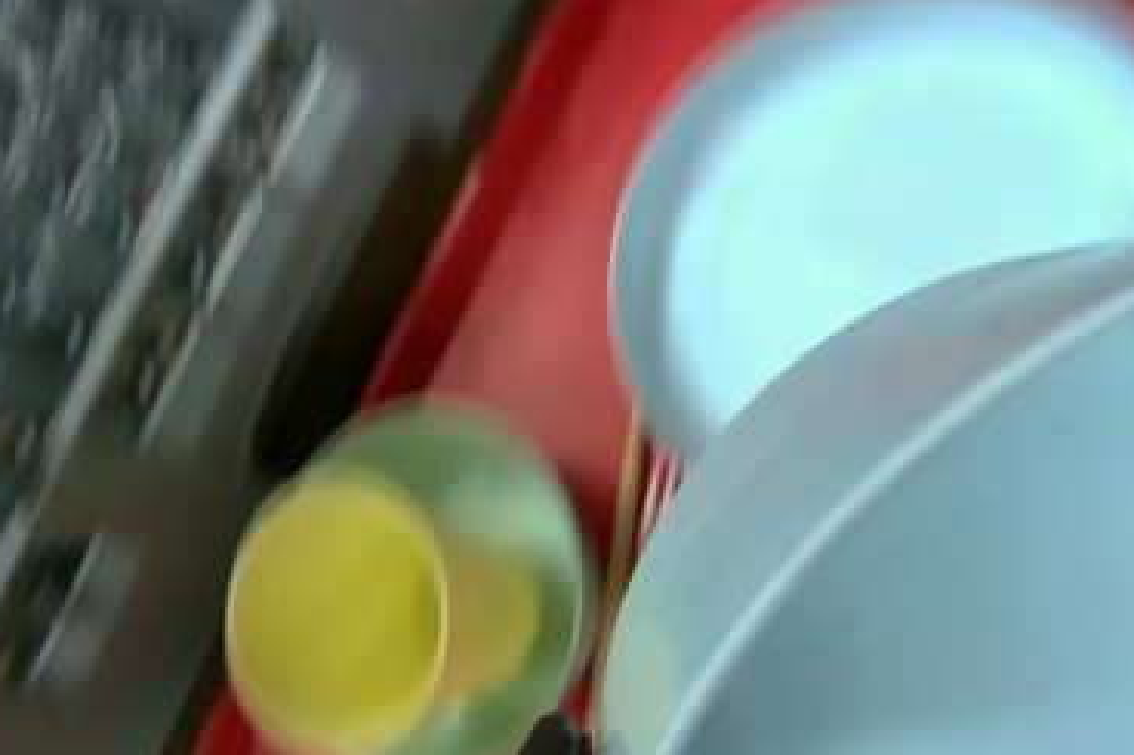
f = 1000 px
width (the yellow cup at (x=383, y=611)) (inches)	3.2
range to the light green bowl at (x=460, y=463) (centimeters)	33.0
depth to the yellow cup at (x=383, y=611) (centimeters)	29.0
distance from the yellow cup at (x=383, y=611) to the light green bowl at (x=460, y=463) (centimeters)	5.9
